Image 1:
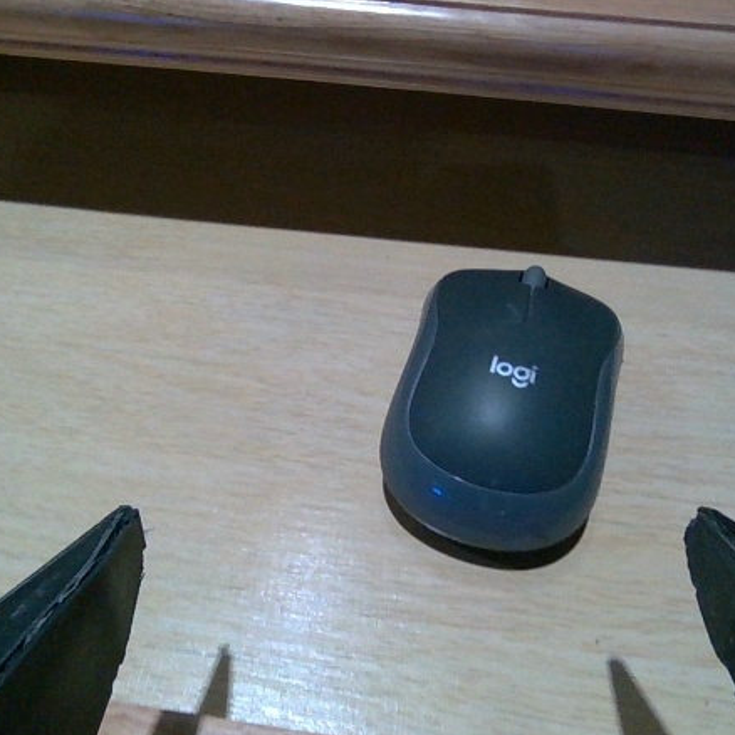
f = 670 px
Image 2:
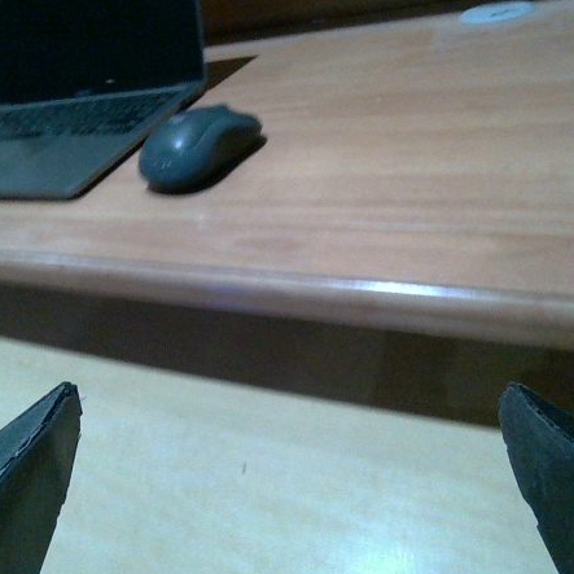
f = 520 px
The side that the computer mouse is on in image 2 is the left.
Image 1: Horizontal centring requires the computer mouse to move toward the left.
